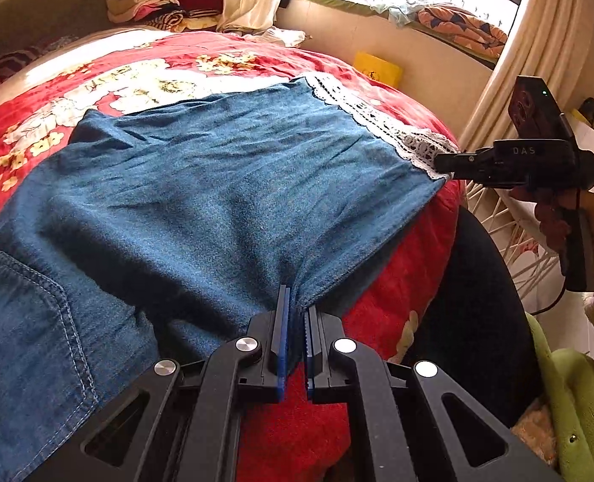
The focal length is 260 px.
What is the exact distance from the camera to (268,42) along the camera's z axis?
115.3 centimetres

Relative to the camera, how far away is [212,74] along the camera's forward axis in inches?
12.23

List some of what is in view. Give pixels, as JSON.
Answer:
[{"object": "white crochet-lace hem", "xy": [382, 130]}]

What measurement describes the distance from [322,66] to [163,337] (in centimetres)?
44.3

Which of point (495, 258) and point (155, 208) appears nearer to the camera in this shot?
point (155, 208)

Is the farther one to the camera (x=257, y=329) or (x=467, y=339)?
(x=467, y=339)

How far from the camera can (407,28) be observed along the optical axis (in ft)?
3.40

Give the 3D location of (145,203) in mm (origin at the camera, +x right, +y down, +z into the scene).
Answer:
(-89, -22, 134)

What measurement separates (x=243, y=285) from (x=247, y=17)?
1.79 meters

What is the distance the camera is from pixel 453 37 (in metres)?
0.91

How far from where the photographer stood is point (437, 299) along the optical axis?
214mm

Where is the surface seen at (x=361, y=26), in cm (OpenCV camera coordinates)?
(41.1, -133.5, 118.1)

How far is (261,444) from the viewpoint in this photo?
0.302 feet

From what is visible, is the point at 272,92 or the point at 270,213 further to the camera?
the point at 272,92

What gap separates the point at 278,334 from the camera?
0.09m

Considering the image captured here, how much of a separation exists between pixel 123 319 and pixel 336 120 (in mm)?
234

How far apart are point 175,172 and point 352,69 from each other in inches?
15.97

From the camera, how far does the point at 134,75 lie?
27.9cm
